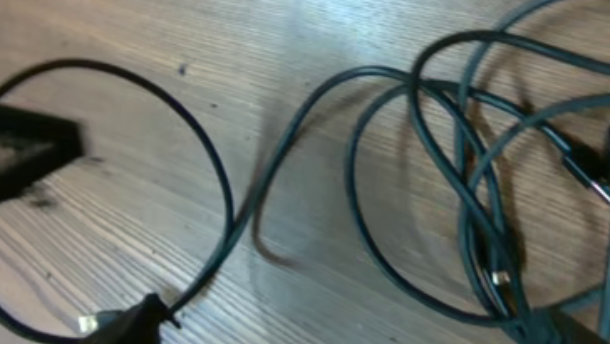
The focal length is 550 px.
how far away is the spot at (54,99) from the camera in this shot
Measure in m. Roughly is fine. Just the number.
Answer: 0.49
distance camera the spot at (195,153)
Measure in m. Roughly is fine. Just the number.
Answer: 0.40
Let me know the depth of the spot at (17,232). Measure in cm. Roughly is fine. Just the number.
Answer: 54
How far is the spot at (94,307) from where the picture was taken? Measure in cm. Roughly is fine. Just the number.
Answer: 48
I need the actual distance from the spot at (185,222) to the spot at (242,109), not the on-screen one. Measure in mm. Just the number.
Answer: 98
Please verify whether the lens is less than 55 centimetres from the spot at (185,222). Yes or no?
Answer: Yes.
